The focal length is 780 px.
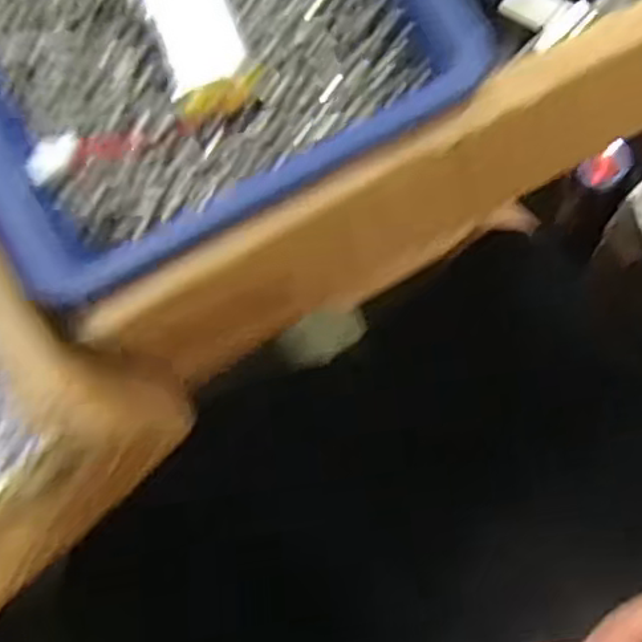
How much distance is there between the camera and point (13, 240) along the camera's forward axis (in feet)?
0.673

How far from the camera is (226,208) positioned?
20.2 cm

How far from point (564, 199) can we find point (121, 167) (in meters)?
0.726

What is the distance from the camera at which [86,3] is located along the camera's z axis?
9.28 inches

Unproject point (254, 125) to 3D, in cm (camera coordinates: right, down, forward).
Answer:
(-1.6, -5.3, 22.1)

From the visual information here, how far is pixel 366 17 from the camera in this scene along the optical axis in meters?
0.213

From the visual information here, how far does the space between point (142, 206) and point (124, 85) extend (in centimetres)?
3.8

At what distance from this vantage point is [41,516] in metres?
0.216

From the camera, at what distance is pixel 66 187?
217mm

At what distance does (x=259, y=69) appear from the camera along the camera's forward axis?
0.724ft

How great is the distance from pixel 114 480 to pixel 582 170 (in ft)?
2.089

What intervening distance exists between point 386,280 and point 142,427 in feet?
0.267

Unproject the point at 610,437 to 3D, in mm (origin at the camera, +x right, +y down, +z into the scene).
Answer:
(300, 120, 765)

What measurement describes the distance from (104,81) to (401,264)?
96 mm

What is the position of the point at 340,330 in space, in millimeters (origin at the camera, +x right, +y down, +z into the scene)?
(32, 12, 994)

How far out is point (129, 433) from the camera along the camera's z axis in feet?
0.717

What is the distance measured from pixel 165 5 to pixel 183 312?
85 mm

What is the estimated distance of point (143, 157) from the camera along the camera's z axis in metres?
0.222
